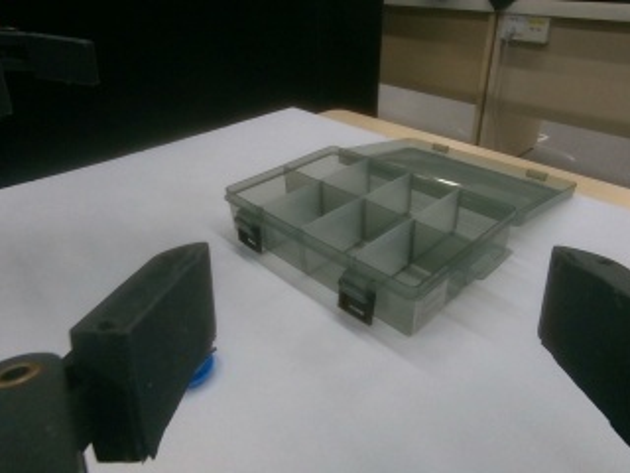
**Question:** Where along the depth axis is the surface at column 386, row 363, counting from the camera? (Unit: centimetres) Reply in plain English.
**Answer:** 24.7 cm.

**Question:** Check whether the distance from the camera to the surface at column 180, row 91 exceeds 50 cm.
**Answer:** yes

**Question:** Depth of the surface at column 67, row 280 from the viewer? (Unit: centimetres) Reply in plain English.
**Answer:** 33.4 cm or so.

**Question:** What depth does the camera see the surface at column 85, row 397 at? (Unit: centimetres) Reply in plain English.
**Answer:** About 6.3 cm.

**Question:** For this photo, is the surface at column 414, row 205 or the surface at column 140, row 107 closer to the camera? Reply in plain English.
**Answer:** Pretty sure it's the surface at column 414, row 205.

